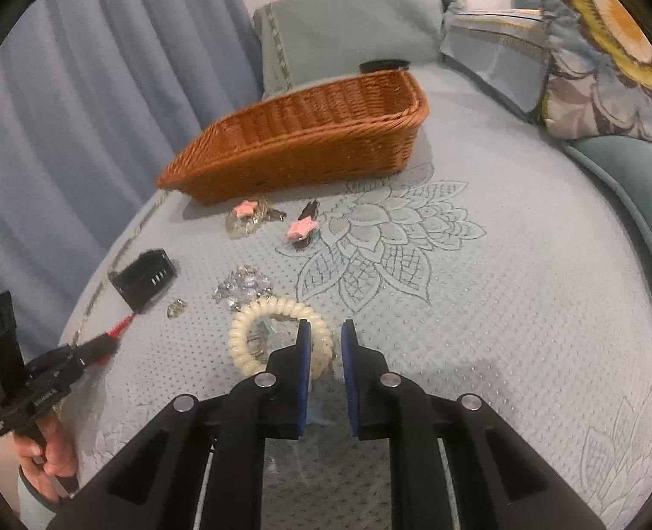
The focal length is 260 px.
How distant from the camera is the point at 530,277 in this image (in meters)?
0.125

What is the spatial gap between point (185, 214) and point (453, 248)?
30.3 centimetres

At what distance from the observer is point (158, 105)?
22.02 inches

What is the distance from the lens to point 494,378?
0.327ft

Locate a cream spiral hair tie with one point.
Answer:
[260, 318]

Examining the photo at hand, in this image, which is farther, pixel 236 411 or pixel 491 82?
pixel 491 82

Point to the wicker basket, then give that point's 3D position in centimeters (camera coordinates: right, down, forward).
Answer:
(306, 142), at (-1.4, -8.8, 17.6)

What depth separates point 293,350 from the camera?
0.099 meters

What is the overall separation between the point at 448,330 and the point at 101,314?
354 millimetres

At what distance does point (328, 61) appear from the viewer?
813 millimetres

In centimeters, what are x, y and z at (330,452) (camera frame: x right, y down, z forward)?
(0.2, 8.7, 10.0)

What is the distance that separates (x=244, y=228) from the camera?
8.67 inches

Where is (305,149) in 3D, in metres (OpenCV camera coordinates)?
(-0.016, -0.088, 0.188)

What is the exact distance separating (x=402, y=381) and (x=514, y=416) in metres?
0.070

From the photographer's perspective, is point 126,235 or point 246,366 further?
point 126,235

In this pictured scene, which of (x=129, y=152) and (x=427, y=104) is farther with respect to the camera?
(x=129, y=152)

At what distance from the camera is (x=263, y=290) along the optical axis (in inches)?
6.75

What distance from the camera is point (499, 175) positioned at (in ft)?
0.629

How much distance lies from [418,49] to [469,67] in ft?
1.153
